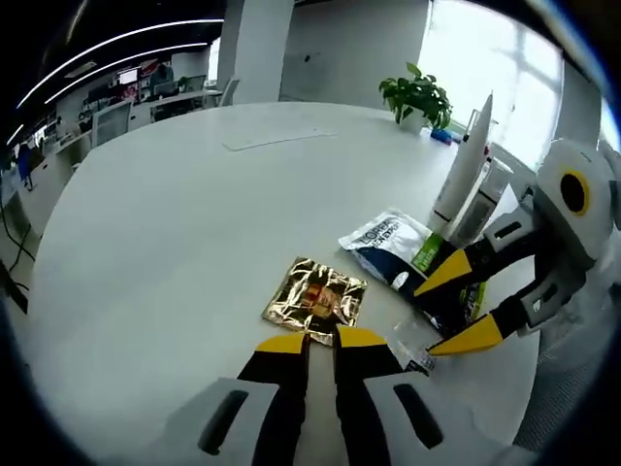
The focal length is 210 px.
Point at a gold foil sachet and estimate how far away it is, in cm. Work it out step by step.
Location: (315, 298)
Edge pixels: (280, 285), (357, 318)
Size in pixels = sqrt((357 - 280)^2 + (318 - 285)^2) = 84 px
Actual size ≈ 6.4 cm
Distance = focal length * actual size / size in pixels = 210 * 6.4 / 84 = 16.0 cm
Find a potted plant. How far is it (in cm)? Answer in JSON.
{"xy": [417, 101], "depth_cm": 70.1}
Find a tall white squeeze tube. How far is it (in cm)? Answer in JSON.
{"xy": [469, 162], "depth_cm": 15.6}
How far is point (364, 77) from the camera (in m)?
2.083
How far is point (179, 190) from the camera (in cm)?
22.9
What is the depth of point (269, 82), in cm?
225.5
